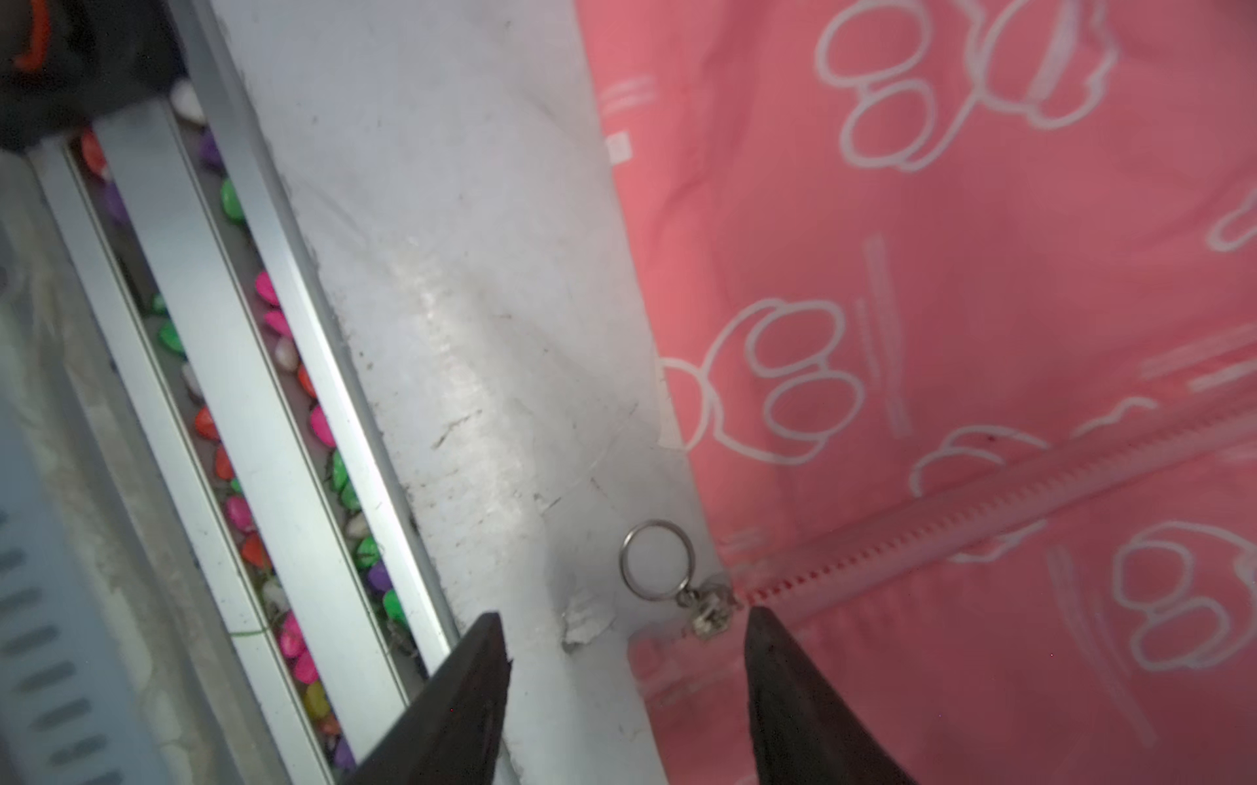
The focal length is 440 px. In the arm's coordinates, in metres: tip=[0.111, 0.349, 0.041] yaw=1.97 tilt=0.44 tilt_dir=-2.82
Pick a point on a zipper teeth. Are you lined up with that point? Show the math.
Zipper teeth: at (986, 502)
Spot straight below the gripper: (620, 577)
Gap right in the picture ≈ 0.101 m
Gap up in the picture ≈ 0.021 m
Picture right, in the arm's axes = (cos(yaw), sin(yaw)) = (cos(1.97), sin(1.97)) = (-0.389, 0.921)
Picture up, in the arm's axes = (-sin(yaw), cos(yaw)) = (-0.921, -0.389)
Move = gap right × picture right + gap up × picture up = 0.101 × (-0.389, 0.921) + 0.021 × (-0.921, -0.389) = (-0.059, 0.085) m
New position = tip + move = (0.111, 0.349) + (-0.059, 0.085) = (0.052, 0.434) m
Length of the move = √((-0.059)² + 0.085²) = 0.103 m
Lined up (within 0.02 m)? 0.103 ≥ 0.02, so no
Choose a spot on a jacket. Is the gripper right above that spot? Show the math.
Jacket: at (951, 305)
Spot straight below the gripper: (620, 577)
Gap right in the picture ≈ 0.086 m
Gap up in the picture ≈ 0.071 m
Picture right, in the arm's axes = (cos(yaw), sin(yaw)) = (cos(1.97), sin(1.97)) = (-0.389, 0.921)
Picture up, in the arm's axes = (-sin(yaw), cos(yaw)) = (-0.921, -0.389)
Move = gap right × picture right + gap up × picture up = 0.086 × (-0.389, 0.921) + 0.071 × (-0.921, -0.389) = (-0.099, 0.052) m
New position = tip + move = (0.111, 0.349) + (-0.099, 0.052) = (0.012, 0.401) m
Length of the move = √((-0.099)² + 0.052²) = 0.112 m
Lined up (within 0.02 m)? 0.112 ≥ 0.02, so no
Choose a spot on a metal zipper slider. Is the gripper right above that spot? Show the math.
Metal zipper slider: at (710, 611)
Spot straight below the gripper: (620, 577)
Gap right in the picture ≈ 0.026 m
Gap up in the picture ≈ -0.009 m
Picture right, in the arm's axes = (cos(yaw), sin(yaw)) = (cos(1.97), sin(1.97)) = (-0.389, 0.921)
Picture up, in the arm's axes = (-sin(yaw), cos(yaw)) = (-0.921, -0.389)
Move = gap right × picture right + gap up × picture up = 0.026 × (-0.389, 0.921) + (-0.009) × (-0.921, -0.389) = (-0.002, 0.027) m
New position = tip + move = (0.111, 0.349) + (-0.002, 0.027) = (0.109, 0.376) m
Length of the move = √((-0.002)² + 0.027²) = 0.027 m
Lined up (within 0.02 m)? 0.027 ≥ 0.02, so no
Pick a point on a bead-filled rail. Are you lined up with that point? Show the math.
Bead-filled rail: at (272, 381)
Spot straight below the gripper: (620, 577)
Gap right in the picture ≈ -0.093 m
Gap up in the picture ≈ 0.051 m
Picture right, in the arm's axes = (cos(yaw), sin(yaw)) = (cos(1.97), sin(1.97)) = (-0.389, 0.921)
Picture up, in the arm's axes = (-sin(yaw), cos(yaw)) = (-0.921, -0.389)
Move = gap right × picture right + gap up × picture up = -0.093 × (-0.389, 0.921) + 0.051 × (-0.921, -0.389) = (-0.011, -0.105) m
New position = tip + move = (0.111, 0.349) + (-0.011, -0.105) = (0.100, 0.244) m
Length of the move = √((-0.011)² + (-0.105)²) = 0.106 m
Lined up (within 0.02 m)? 0.106 ≥ 0.02, so no
